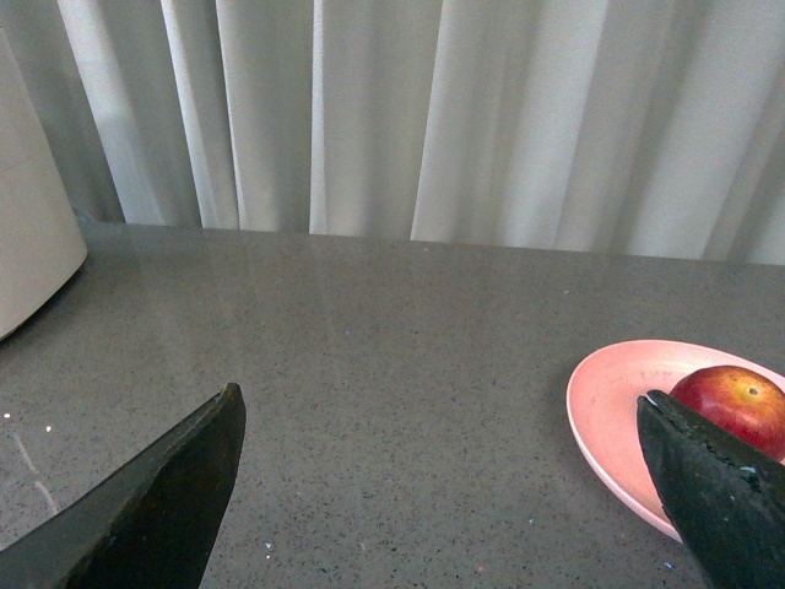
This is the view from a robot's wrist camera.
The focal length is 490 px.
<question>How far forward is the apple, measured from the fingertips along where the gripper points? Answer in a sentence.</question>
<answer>The gripper's remaining advance to be level with the apple is 186 millimeters.</answer>
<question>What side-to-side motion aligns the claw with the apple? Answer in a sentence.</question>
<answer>The off-center distance of the apple from the gripper centerline is 234 millimeters to the right.</answer>
